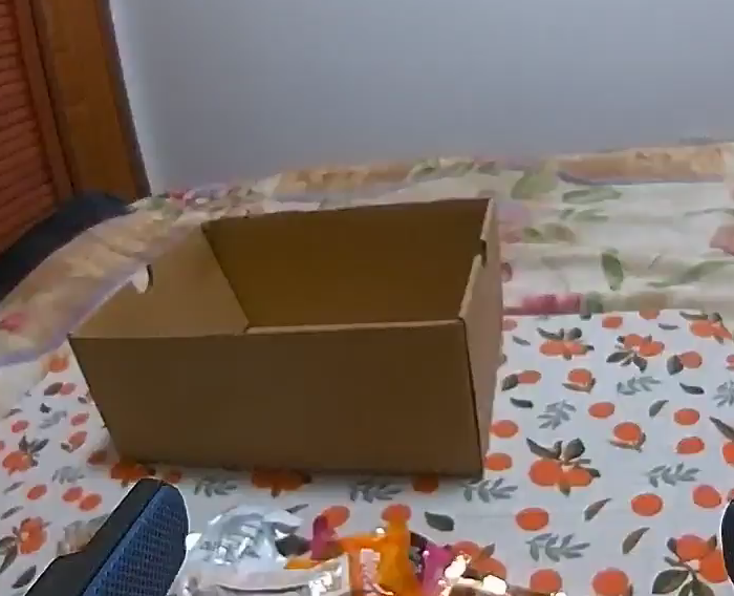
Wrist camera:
Input: What's the distance from my viewpoint to the spot at pixel column 697, row 551?
(a) 88 cm
(b) 33 cm
(c) 54 cm
(d) 145 cm
Output: b
Input: What's the distance from my viewpoint to the spot at pixel column 632, row 394?
(a) 24 cm
(b) 194 cm
(c) 48 cm
(d) 96 cm
Output: c
Input: What's the distance from my viewpoint to the spot at pixel column 287, row 321?
(a) 19 cm
(b) 69 cm
(c) 29 cm
(d) 45 cm
Output: b
Input: What's the distance from my viewpoint to the spot at pixel column 252, row 529?
(a) 4 cm
(b) 18 cm
(c) 9 cm
(d) 39 cm
Output: d
Input: What's the distance from my viewpoint to the spot at pixel column 619, row 50?
(a) 306 cm
(b) 168 cm
Output: b
